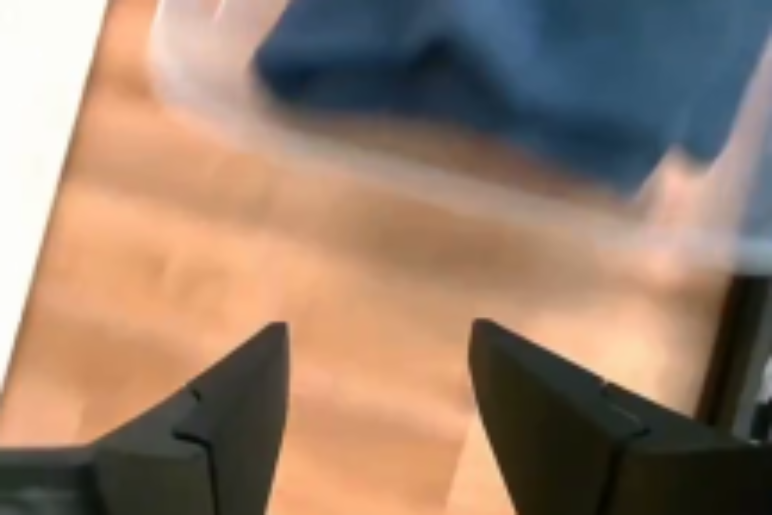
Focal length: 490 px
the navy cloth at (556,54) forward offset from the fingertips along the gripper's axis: 81 millimeters
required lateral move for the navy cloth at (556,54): right
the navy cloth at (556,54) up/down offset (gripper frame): up: 63 millimeters
